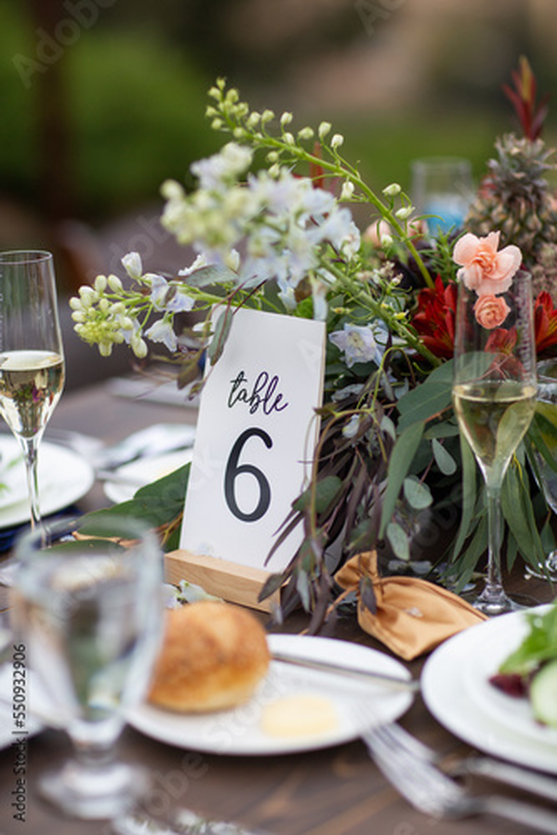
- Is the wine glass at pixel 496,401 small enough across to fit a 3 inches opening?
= Yes.
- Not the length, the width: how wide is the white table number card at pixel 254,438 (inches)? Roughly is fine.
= 3
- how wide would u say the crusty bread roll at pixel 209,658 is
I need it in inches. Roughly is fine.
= 3
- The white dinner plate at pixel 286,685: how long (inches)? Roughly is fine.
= 6
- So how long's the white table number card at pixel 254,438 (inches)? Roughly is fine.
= 7
